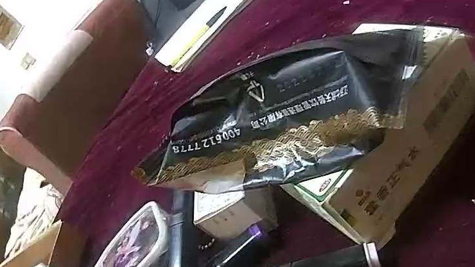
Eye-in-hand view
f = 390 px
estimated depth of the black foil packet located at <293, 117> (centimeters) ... 14.6
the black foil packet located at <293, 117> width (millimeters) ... 52
